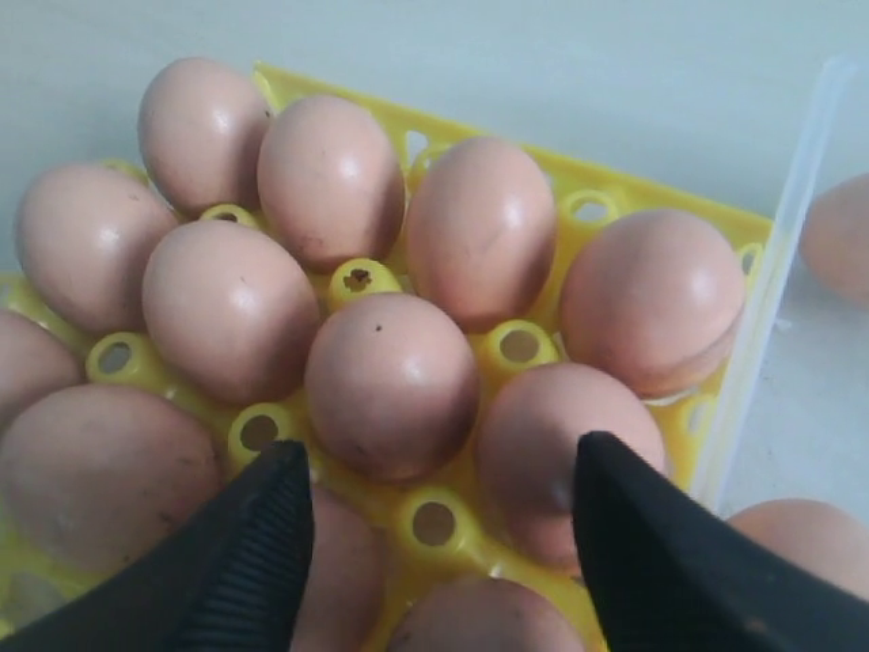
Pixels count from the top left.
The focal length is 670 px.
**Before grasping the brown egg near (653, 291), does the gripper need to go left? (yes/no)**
no

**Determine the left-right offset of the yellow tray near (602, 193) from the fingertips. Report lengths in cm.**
right by 4.7 cm

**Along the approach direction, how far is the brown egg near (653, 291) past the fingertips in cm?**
3.7 cm

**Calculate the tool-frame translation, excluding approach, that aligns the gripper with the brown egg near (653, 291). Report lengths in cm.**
right by 4.7 cm; up by 2.4 cm

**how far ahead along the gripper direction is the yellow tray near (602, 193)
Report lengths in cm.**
8.5 cm

